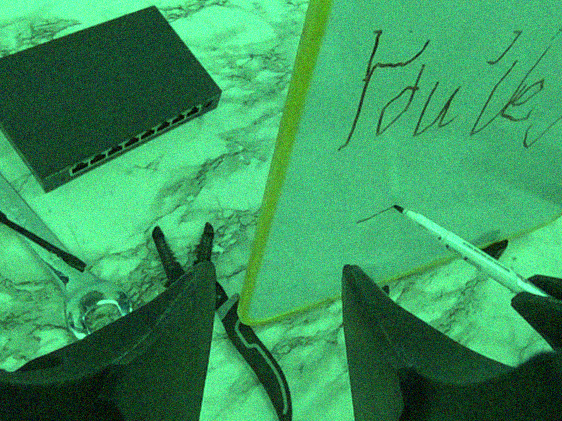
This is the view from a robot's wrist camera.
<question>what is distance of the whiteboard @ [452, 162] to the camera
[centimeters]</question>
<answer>approximately 27.2 centimeters</answer>
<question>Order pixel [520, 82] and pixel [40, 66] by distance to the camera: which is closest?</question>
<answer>pixel [520, 82]</answer>
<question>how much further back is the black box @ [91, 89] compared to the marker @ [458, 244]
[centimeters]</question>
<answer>approximately 9.5 centimeters</answer>
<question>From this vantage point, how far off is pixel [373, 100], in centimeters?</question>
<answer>approximately 19.6 centimeters</answer>
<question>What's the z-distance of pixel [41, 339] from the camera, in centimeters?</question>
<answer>approximately 31.6 centimeters</answer>
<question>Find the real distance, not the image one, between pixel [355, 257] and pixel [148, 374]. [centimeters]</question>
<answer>approximately 24.9 centimeters</answer>
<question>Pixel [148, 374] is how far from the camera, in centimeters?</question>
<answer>approximately 8.5 centimeters</answer>
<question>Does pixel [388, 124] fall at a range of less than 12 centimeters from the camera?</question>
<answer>no</answer>
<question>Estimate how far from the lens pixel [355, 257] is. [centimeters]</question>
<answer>approximately 32.3 centimeters</answer>
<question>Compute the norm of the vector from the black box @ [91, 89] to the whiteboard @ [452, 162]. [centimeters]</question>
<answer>approximately 27.2 centimeters</answer>
